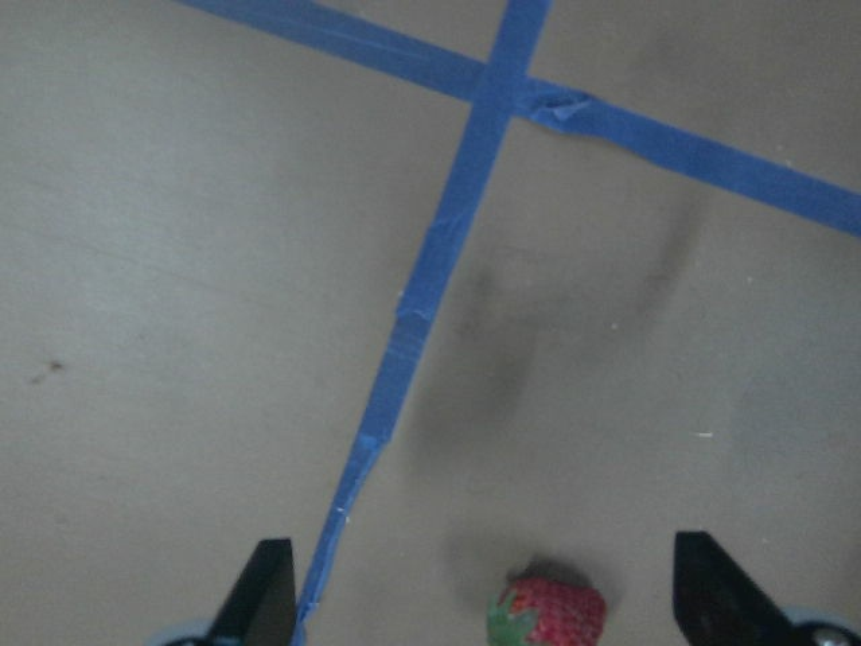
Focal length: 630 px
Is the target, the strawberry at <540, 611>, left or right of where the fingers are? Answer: Right
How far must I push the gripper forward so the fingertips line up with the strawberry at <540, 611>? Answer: 1.4 centimetres
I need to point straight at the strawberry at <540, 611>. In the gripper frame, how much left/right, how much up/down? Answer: Right by 1.8 centimetres / down by 2.5 centimetres
